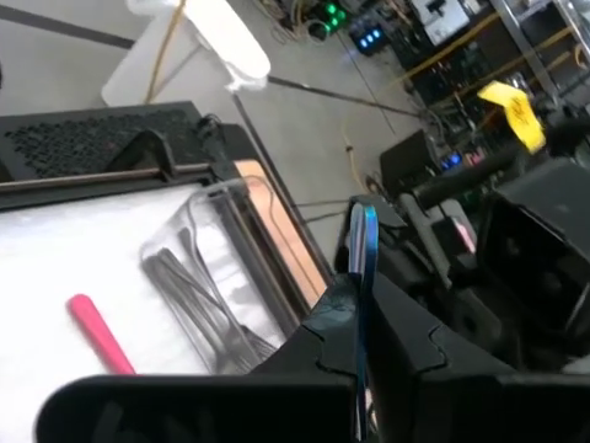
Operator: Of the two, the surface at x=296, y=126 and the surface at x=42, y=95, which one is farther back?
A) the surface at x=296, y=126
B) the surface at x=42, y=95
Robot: A)
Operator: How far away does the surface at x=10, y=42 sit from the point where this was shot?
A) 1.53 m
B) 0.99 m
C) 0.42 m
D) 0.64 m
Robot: A)
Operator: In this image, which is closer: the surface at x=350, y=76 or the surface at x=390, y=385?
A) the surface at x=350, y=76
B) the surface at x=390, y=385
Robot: B)
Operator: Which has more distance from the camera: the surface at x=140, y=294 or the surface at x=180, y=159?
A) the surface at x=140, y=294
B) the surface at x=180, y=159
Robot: B)
